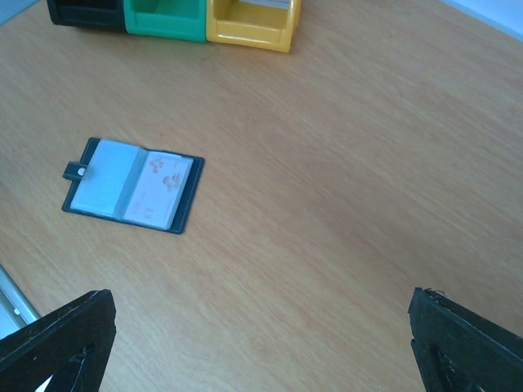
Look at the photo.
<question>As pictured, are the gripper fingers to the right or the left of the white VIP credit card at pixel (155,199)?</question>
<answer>right</answer>
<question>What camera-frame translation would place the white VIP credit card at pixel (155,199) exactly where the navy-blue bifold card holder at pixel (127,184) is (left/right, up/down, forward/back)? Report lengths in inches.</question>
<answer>left: 1.4, up: 0.7, forward: 0.3</answer>
